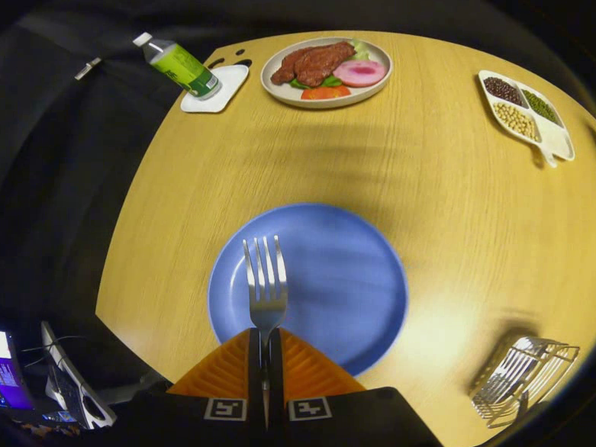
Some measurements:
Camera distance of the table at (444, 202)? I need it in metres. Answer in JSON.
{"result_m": 0.230}

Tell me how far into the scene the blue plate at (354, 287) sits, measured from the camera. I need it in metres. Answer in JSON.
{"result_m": 0.231}

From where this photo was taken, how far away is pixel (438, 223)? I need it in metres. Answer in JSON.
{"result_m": 0.227}

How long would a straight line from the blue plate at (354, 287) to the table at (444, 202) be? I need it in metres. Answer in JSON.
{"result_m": 0.138}

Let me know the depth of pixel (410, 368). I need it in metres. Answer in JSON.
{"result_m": 0.190}

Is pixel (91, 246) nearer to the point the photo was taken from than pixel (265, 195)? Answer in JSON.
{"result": false}

